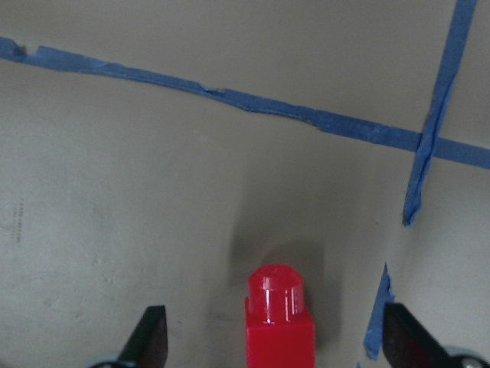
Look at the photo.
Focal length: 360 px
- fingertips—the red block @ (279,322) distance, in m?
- 0.005m
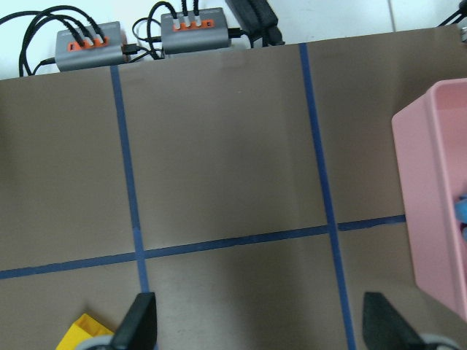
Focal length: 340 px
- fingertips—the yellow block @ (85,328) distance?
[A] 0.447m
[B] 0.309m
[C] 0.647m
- [B]
